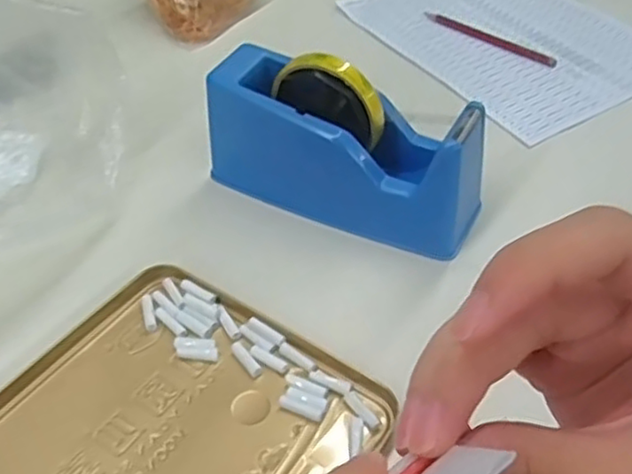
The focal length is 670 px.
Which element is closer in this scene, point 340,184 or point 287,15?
point 340,184

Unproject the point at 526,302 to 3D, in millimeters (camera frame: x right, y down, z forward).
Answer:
(43, 14, 138)

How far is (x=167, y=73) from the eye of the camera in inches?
27.06

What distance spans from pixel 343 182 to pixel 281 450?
0.640 feet

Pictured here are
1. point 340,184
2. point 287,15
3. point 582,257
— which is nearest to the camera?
point 582,257

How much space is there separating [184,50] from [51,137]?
0.625ft

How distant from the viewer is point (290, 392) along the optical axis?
39.8 cm

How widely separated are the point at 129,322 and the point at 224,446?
0.114m

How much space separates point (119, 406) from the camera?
0.402 meters

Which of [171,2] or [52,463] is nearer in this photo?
[52,463]

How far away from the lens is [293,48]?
753 mm

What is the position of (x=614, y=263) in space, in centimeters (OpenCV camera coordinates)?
(6.4, 0.6, 14.2)

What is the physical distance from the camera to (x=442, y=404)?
0.148m

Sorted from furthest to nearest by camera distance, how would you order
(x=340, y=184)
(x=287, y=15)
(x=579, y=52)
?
(x=287, y=15) > (x=579, y=52) > (x=340, y=184)

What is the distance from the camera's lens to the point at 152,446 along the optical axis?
0.384m

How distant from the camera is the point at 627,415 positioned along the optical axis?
162mm

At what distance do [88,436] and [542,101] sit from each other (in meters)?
0.464

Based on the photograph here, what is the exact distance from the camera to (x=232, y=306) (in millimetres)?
442

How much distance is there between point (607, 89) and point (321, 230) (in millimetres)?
308

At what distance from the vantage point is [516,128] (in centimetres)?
58.2

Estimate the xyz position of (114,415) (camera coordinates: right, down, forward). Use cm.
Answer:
(-11.9, 10.6, 39.7)

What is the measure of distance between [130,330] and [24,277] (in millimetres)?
104

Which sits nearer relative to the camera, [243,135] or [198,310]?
[198,310]
